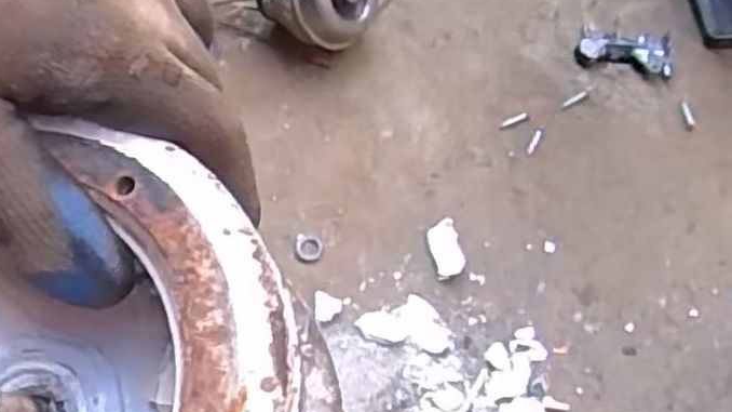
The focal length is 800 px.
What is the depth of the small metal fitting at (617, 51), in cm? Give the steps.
Endpoints: (573, 51), (671, 59)
Physical size ≈ 7.1 cm
Apparent size = √((671 - 573)² + (59 - 51)²) = 98 px
Distance = focal length · physical size / apparent size = 800 · 7.1 / 98 = 58.0 cm
